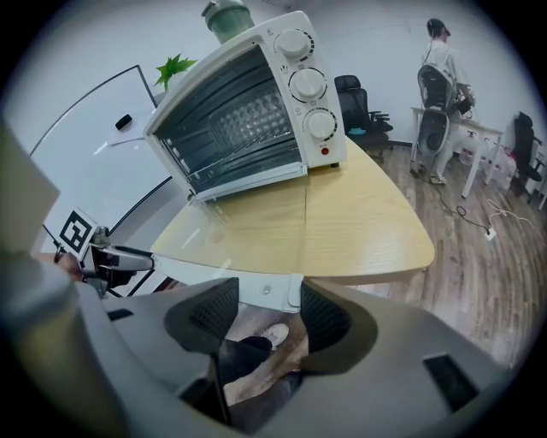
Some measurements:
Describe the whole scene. A white toaster oven with its glass door open stands on a light wooden table, with the gripper's dark jaws in front of it. Behind it are a whiteboard, a green plant and some black office chairs on a wood-look floor. A person in a dark cap is near a desk on the right.
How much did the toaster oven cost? I can't tell its price from the photo.
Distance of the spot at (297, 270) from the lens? 13 centimetres
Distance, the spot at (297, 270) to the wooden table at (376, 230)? 10 centimetres
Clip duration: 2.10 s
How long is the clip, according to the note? 2.10 s
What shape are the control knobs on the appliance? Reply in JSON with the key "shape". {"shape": "round"}
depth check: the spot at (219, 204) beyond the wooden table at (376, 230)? Yes
